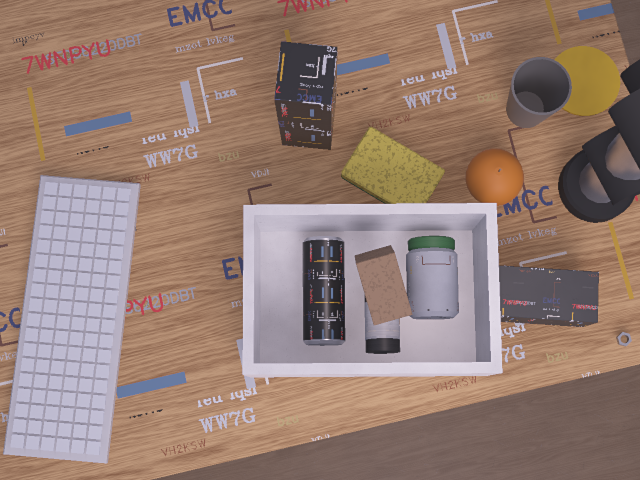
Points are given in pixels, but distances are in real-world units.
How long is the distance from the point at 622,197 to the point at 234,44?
54.7 centimetres

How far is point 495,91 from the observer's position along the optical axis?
134.4 cm

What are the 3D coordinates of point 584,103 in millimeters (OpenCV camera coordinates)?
(350, -181, 1336)

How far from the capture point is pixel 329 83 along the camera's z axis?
1135 mm

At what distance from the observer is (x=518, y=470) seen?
85.94 inches

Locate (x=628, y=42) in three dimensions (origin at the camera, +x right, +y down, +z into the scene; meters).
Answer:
(0.714, -0.457, 2.336)

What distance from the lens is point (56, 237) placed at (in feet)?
4.262

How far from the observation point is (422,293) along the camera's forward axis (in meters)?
1.237

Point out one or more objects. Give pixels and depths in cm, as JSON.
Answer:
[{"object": "can", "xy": [323, 291], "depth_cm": 124.6}, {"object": "cup", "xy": [537, 91], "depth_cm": 133.0}]

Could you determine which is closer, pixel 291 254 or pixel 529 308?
pixel 529 308

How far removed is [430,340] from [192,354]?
30.5 cm

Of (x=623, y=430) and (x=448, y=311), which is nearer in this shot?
(x=448, y=311)

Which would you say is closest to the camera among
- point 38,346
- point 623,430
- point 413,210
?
point 413,210

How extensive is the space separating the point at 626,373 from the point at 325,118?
1299 millimetres

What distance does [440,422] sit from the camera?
2200 mm

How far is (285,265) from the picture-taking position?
4.283ft

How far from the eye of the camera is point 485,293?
3.954ft

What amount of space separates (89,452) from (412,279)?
455 millimetres
